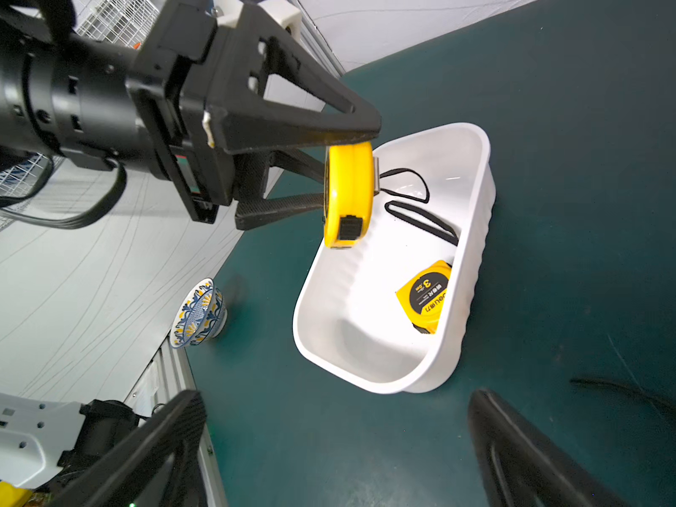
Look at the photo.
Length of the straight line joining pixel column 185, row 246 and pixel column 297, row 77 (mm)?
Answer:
around 580 mm
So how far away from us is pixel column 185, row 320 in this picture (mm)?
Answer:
around 488 mm
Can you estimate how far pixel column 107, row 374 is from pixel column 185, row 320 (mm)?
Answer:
around 280 mm
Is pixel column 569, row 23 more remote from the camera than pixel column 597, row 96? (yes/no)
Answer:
yes
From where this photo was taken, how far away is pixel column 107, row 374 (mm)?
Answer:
around 588 mm
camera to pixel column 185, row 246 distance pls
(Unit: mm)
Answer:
around 613 mm
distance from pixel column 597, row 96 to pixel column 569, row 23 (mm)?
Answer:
around 142 mm
